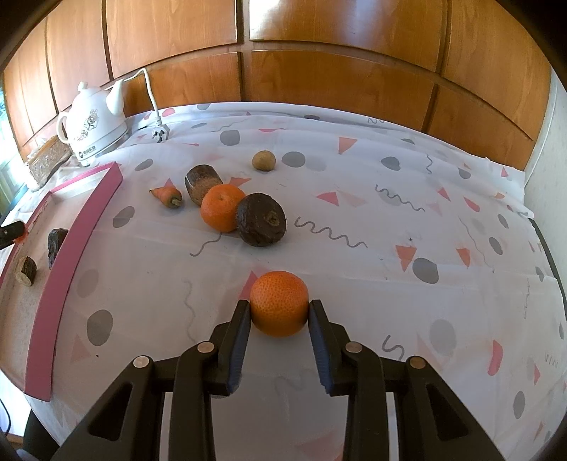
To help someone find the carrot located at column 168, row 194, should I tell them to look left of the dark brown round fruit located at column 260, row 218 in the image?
yes
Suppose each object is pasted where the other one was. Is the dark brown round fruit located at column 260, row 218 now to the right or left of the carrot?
left
